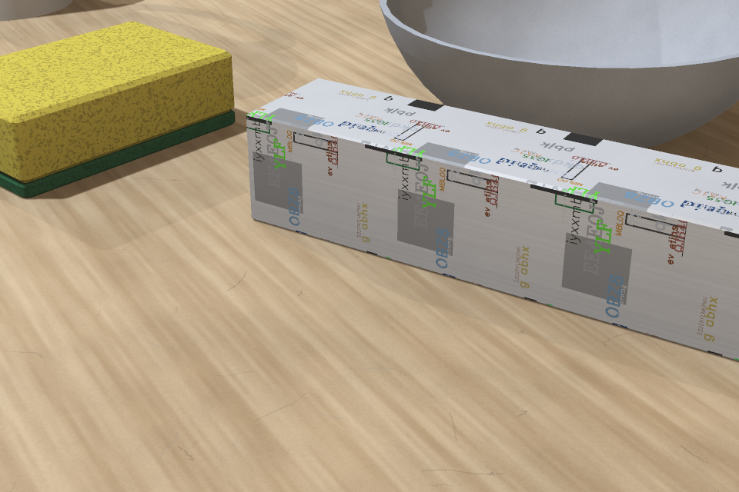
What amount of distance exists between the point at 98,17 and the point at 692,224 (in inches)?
16.83

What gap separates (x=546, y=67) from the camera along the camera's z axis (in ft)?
1.382

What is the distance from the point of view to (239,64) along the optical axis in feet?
1.932

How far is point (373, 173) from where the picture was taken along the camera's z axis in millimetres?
391

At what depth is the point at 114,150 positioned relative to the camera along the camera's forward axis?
0.471 meters

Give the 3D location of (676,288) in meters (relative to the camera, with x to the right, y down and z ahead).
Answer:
(0.091, 0.013, 0.347)

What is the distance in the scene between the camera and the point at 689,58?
1.755ft

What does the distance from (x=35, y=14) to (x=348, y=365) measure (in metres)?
0.403

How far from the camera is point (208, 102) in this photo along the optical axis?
1.640 feet

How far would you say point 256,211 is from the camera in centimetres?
42.8

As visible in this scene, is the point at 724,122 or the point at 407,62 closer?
the point at 407,62

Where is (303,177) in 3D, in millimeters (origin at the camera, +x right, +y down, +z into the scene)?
(-23, -24, 409)

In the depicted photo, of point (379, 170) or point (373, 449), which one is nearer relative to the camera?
point (373, 449)

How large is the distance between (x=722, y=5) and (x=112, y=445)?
357mm

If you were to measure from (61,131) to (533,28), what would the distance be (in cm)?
23.9

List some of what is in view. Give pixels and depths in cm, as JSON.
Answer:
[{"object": "sponge", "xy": [105, 103], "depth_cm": 46.0}]

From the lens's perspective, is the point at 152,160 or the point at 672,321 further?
the point at 152,160

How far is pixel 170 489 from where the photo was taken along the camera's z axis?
295 mm
